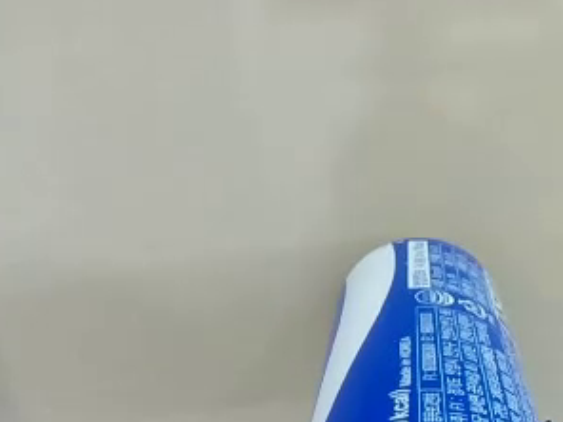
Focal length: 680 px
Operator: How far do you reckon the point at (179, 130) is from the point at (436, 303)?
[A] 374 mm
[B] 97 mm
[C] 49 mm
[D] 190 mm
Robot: [B]
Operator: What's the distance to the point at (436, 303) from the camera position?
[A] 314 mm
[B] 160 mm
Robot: [B]
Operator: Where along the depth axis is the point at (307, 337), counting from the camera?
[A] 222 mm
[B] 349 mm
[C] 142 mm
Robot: [A]
